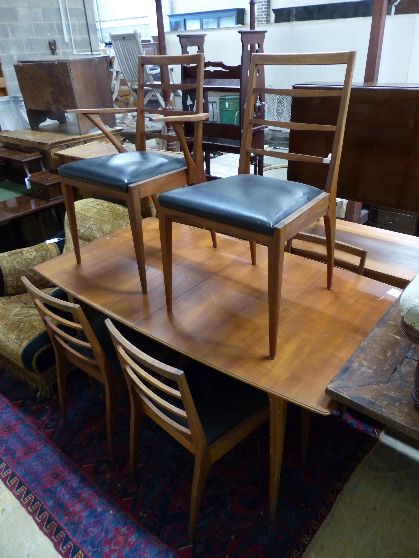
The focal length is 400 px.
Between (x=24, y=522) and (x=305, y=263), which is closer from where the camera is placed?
(x=24, y=522)

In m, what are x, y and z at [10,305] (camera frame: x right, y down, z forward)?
(-1.10, 0.15, 2.22)

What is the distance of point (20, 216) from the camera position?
2799 millimetres

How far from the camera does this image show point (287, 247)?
1976 mm

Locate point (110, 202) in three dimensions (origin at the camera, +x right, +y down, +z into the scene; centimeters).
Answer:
(-61, -47, 250)

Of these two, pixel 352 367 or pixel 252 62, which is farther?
pixel 252 62

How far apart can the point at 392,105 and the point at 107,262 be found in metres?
1.50

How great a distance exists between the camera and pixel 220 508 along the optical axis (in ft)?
4.70

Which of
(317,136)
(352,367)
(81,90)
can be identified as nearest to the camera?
(352,367)

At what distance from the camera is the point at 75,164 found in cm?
175

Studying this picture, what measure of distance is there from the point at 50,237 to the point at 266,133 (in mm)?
4196

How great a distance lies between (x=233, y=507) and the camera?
4.70 feet

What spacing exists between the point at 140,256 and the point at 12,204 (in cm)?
184

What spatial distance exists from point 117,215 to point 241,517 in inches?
67.5

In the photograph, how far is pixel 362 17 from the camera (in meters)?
5.09

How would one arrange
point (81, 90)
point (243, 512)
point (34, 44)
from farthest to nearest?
point (34, 44) → point (81, 90) → point (243, 512)

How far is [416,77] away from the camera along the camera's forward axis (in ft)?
14.9

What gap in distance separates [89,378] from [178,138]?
1.21 metres

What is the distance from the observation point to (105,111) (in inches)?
74.5

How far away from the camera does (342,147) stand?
2.03 m

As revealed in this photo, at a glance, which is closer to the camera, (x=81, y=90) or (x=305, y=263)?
(x=305, y=263)

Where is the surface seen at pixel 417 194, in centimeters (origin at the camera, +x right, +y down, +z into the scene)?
(98, -40, 190)

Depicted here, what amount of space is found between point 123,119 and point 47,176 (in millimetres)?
2660
